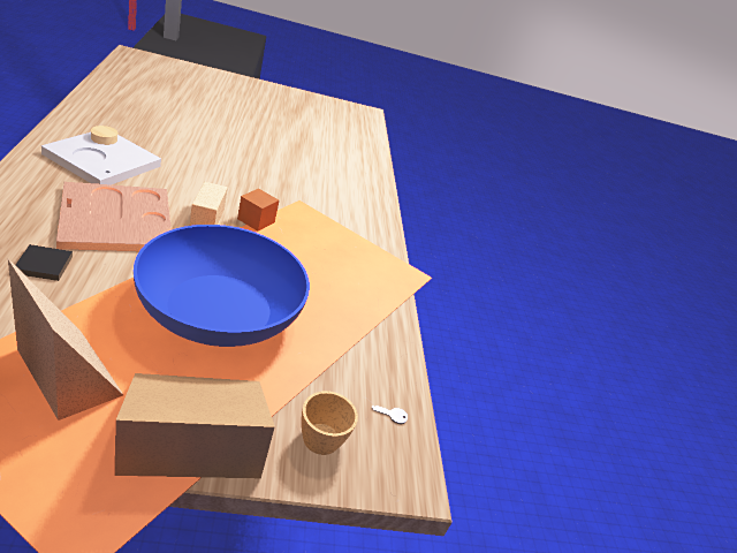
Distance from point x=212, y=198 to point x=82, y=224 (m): 0.170 m
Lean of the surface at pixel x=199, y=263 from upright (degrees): 51 deg
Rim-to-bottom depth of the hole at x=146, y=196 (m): 0.005 m
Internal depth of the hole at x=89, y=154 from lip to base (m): 0.005 m
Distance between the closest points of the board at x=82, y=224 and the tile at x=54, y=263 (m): 0.010 m
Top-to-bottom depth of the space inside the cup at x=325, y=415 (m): 0.039 m
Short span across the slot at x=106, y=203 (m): 0.040 m
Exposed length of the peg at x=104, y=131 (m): 0.013 m
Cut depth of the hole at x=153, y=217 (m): 0.004 m
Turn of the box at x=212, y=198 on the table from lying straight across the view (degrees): 88 deg
